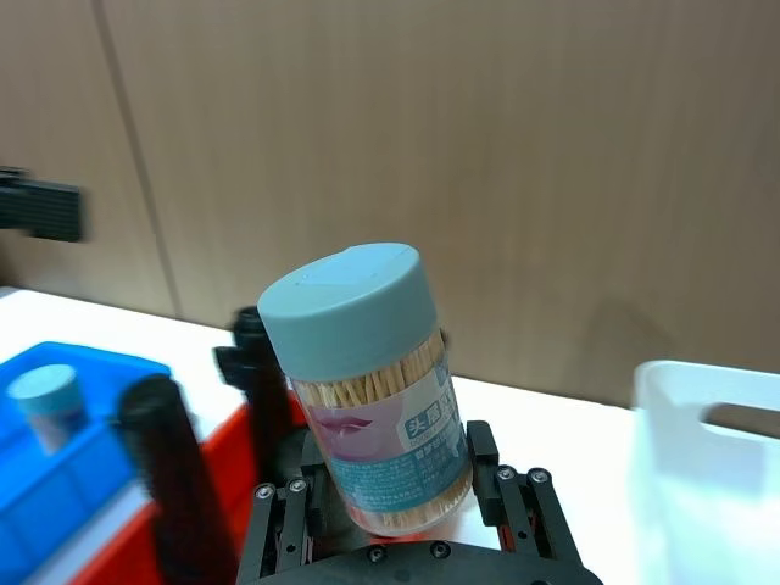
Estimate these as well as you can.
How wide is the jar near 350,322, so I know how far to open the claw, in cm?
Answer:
roughly 4.0 centimetres
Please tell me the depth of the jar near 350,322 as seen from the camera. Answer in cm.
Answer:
11.0 centimetres.
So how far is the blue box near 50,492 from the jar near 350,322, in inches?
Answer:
Roughly 14.8 inches.
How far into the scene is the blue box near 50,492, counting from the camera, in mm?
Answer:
356 millimetres or so.
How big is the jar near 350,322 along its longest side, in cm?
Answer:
That's around 8.2 centimetres.
